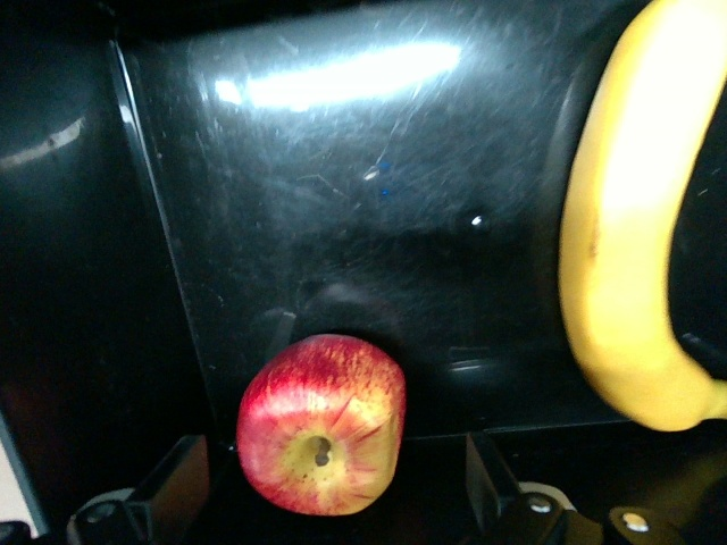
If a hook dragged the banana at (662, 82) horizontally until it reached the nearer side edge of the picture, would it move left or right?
Right
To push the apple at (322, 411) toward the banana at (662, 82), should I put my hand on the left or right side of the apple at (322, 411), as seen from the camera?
Left
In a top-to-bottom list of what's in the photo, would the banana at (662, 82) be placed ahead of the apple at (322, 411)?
Yes
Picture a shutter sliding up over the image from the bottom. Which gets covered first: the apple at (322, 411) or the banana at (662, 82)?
The apple
